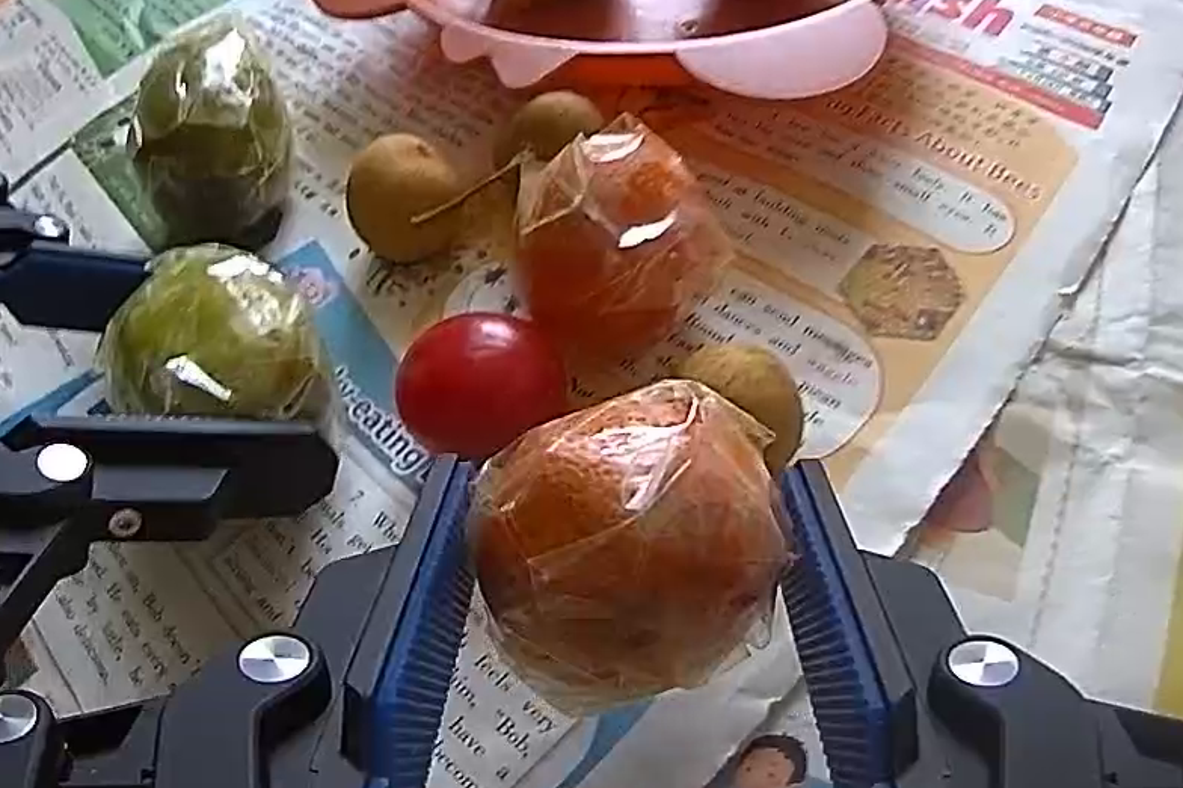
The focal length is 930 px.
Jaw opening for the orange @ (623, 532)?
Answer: around 35 millimetres
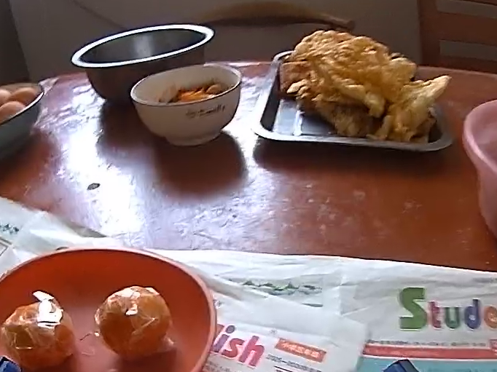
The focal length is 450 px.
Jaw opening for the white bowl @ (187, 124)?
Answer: around 102 millimetres
